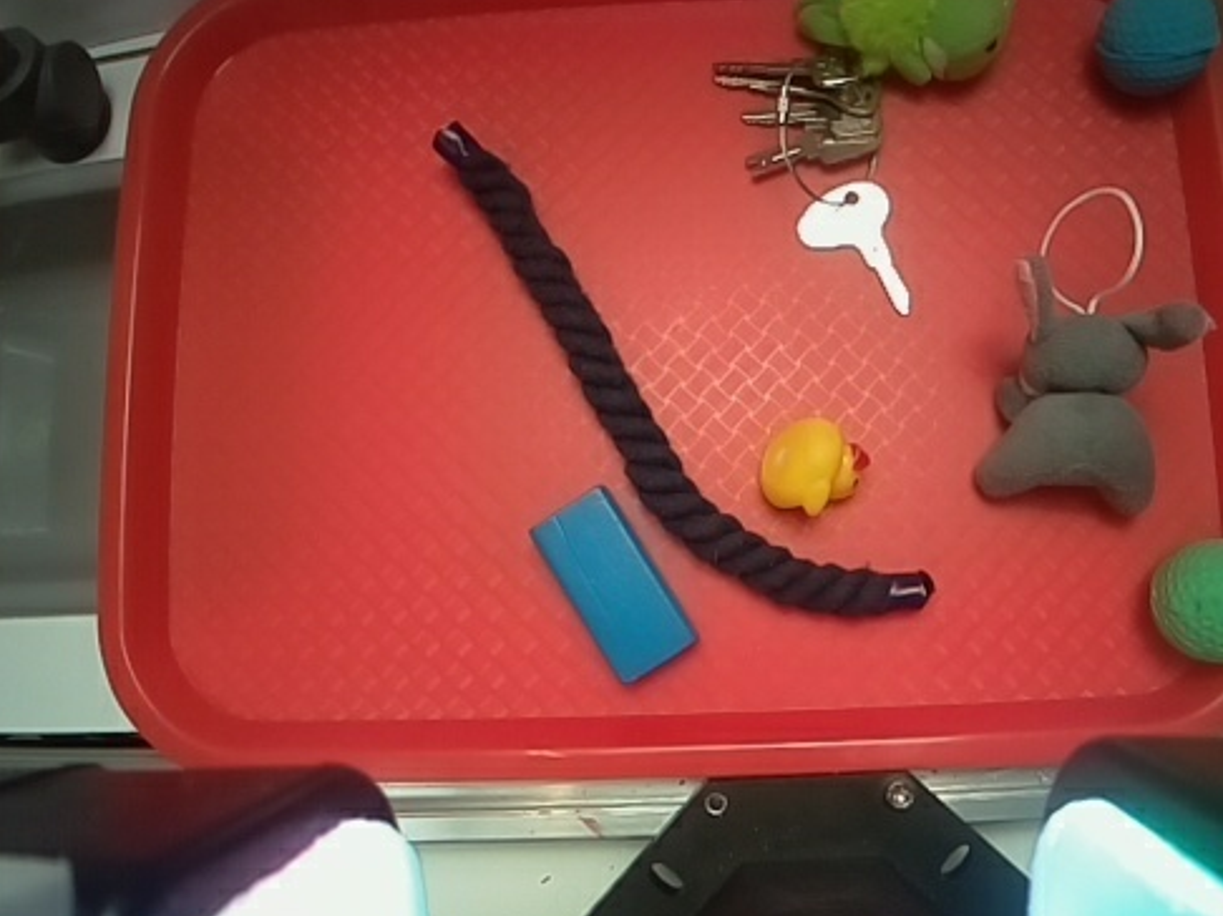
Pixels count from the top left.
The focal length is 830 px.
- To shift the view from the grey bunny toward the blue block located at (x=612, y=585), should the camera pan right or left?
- Left
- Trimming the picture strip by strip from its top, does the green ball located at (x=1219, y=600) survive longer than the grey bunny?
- Yes
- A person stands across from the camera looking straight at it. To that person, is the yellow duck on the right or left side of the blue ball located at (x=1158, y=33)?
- Right
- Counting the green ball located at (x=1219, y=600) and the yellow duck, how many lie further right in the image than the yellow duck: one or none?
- One
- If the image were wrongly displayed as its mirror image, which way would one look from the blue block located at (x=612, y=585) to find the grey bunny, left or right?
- Left
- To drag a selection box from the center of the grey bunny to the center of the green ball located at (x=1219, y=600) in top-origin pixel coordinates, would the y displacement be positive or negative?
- Positive
